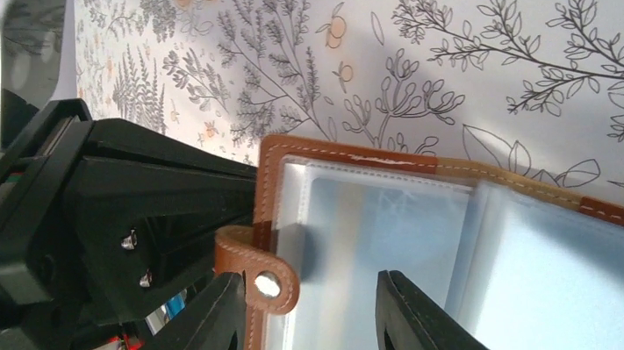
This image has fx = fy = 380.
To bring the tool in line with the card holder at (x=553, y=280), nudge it right.
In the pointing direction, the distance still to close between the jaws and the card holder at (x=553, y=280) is 9 mm.
